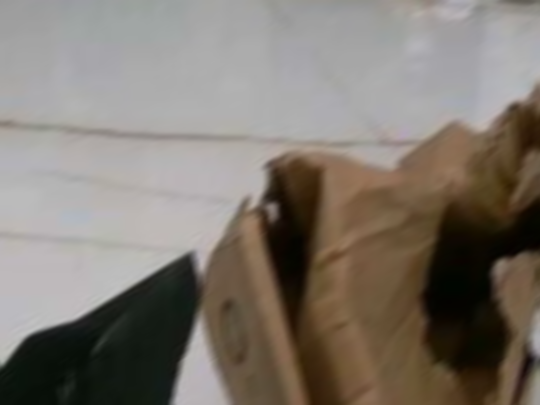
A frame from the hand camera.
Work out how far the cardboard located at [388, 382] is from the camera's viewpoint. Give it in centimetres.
approximately 15.6 centimetres
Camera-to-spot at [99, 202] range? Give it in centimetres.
approximately 35.3 centimetres
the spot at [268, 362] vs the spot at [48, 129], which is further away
the spot at [48, 129]
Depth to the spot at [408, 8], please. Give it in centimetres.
approximately 59.9 centimetres
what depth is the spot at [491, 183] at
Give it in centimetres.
approximately 17.8 centimetres
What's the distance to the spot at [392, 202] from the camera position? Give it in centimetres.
approximately 16.4 centimetres
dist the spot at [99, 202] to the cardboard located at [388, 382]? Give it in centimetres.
approximately 23.0 centimetres
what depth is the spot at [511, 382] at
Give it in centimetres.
approximately 18.7 centimetres
